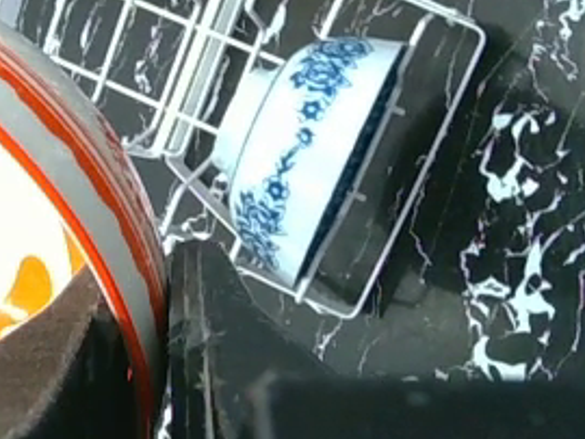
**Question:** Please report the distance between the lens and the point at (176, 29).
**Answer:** 23.3 in

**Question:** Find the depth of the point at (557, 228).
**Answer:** 14.4 in

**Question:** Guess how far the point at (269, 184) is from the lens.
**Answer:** 13.1 in

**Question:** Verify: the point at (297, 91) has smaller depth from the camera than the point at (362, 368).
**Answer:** yes

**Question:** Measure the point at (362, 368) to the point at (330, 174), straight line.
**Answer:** 5.9 in

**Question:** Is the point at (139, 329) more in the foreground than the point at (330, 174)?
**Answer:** yes

